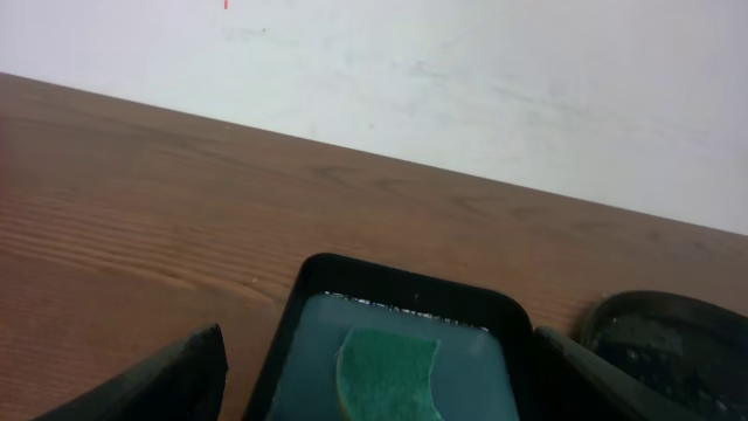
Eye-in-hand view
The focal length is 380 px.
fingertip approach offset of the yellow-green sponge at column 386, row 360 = 11.2 centimetres
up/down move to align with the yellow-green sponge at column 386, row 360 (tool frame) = down 12.8 centimetres
